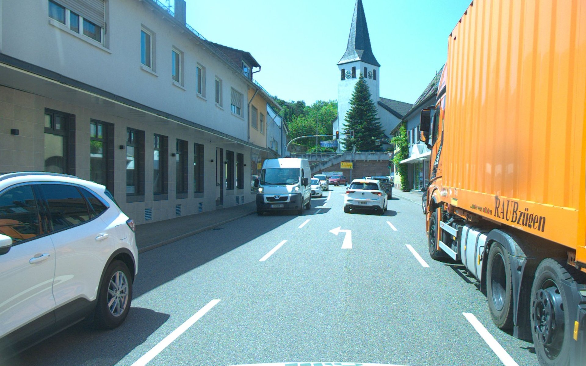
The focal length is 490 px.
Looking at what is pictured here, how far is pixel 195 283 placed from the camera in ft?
24.5

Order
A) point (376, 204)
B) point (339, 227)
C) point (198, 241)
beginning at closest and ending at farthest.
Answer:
point (198, 241) → point (339, 227) → point (376, 204)

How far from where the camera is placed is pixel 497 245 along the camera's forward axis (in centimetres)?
586

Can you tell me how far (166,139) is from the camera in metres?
17.8

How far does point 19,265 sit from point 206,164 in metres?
18.0

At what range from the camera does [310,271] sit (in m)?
8.13

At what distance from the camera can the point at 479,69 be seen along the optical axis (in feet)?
22.1

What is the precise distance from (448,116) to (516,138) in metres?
3.74

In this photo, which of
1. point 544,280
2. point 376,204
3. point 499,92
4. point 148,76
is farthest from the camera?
point 376,204

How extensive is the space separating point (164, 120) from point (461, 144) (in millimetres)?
9889

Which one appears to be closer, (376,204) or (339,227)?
(339,227)

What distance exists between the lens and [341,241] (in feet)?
39.6

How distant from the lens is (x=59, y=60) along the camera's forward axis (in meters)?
11.5

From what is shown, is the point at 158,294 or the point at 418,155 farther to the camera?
the point at 418,155

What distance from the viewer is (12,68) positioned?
838 centimetres

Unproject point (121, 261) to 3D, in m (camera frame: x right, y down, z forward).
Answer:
(-1.92, 0.85, 5.36)

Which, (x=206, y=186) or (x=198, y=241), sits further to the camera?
(x=206, y=186)

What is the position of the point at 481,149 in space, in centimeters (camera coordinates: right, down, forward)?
(238, -38, 640)

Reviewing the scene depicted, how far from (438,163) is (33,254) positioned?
7715 millimetres

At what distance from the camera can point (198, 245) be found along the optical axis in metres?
12.1

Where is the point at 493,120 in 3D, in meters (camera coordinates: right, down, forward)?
(2.40, -0.70, 6.06)

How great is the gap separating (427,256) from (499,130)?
4.88m

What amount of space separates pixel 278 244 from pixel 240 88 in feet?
56.0
